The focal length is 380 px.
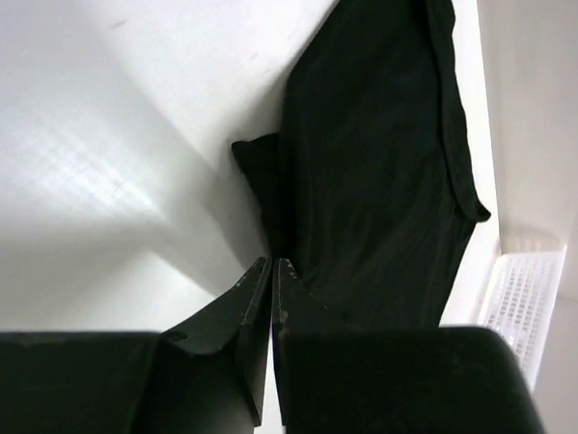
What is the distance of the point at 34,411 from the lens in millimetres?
29

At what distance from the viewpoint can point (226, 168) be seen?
179 millimetres

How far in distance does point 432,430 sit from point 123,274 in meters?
0.140

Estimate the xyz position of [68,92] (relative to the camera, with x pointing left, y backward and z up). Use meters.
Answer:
(0.072, -0.122, 0.041)

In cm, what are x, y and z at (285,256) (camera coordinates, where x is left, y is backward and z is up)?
(0.2, -21.5, -2.3)

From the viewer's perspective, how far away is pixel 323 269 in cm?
24.3

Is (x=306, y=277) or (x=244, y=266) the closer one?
(x=244, y=266)

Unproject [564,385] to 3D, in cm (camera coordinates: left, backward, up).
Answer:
(-57.4, -77.6, -34.9)

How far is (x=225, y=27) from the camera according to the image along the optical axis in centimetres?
16.6

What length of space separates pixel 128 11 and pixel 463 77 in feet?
1.264

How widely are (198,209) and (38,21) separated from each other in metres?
0.087

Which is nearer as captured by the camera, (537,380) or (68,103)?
(68,103)

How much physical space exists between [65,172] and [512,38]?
0.517 meters

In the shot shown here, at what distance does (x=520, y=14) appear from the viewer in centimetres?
43.2

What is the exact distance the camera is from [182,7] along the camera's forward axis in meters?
0.149

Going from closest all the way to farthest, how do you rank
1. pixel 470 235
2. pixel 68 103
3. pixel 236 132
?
pixel 68 103, pixel 236 132, pixel 470 235

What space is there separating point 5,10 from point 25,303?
8.9 cm

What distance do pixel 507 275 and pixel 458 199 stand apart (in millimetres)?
382

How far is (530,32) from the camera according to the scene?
17.36 inches

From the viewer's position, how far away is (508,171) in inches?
24.68

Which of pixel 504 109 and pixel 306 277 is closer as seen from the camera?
pixel 306 277

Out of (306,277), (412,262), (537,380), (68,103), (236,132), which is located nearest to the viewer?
(68,103)

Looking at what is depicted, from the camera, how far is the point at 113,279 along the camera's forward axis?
143 mm
